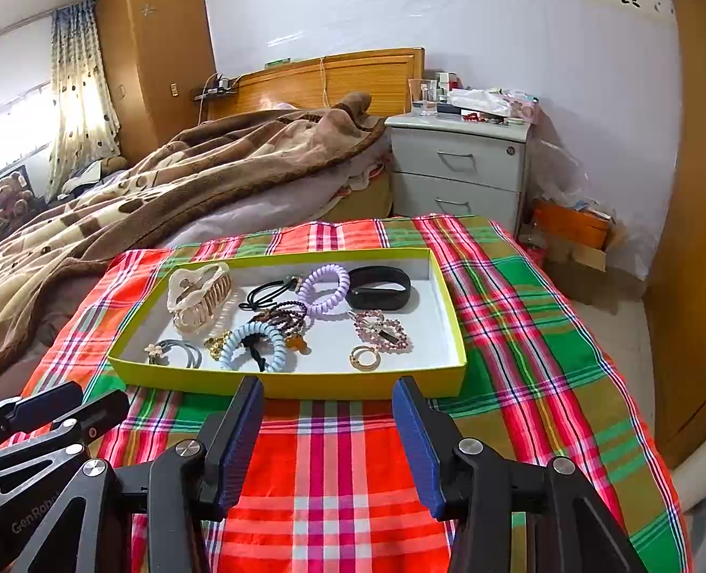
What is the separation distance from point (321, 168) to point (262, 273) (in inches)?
18.91

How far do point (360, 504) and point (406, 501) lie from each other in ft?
0.085

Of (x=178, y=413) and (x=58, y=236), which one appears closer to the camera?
(x=178, y=413)

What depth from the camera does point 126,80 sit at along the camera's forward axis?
144.8 centimetres

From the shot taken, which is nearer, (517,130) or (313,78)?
(517,130)

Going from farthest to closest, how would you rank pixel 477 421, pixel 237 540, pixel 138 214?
pixel 138 214, pixel 477 421, pixel 237 540

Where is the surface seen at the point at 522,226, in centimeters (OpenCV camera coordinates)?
(56.5, -20.4, 97.7)

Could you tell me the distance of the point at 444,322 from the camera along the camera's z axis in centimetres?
26.3

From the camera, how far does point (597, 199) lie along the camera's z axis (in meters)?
0.972

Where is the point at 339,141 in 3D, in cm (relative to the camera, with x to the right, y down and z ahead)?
(-3.1, -40.3, 85.2)

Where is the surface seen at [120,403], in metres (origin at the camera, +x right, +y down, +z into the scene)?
(-0.124, 0.062, 0.135)

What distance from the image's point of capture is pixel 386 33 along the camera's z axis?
3.691 feet

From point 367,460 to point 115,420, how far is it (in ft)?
0.484

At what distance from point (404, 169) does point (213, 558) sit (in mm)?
970

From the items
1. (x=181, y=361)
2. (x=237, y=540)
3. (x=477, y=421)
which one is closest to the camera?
(x=237, y=540)

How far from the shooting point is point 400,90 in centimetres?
113.0

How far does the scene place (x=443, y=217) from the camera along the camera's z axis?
0.438 m

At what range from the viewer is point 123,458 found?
6.72 inches

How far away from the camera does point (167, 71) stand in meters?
1.473

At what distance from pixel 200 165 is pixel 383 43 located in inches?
37.52

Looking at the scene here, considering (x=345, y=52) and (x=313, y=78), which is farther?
(x=313, y=78)

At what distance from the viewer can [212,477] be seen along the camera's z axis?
0.062 m

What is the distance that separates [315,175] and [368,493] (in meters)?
0.707
